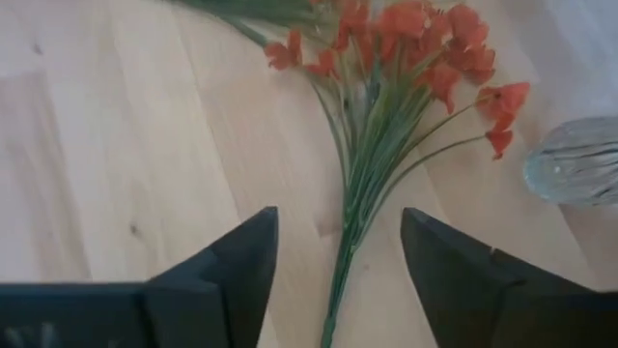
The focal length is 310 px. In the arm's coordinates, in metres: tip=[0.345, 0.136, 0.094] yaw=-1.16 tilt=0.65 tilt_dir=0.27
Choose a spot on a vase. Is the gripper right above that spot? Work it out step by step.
Vase: pixel (572, 162)
Where the gripper would land: (306, 243)
Offset right in the image ≈ 0.174 m
Offset up in the image ≈ 0.052 m
Image right, in the arm's axes = (cos(yaw), sin(yaw)) = (cos(-1.16), sin(-1.16)) = (0.399, -0.917)
Image up, in the arm's axes = (-sin(yaw), cos(yaw)) = (0.917, 0.399)
Move = offset right * image right + offset up * image up = 0.174 * (0.399, -0.917) + 0.052 * (0.917, 0.399) = (0.117, -0.139) m
New position = tip + move = (0.345, 0.136) + (0.117, -0.139) = (0.462, -0.003) m
Length of the move = sqrt(0.117^2 + (-0.139)^2) = 0.182 m
Lined up (within 0.02 m)? 0.182 >= 0.02, so no
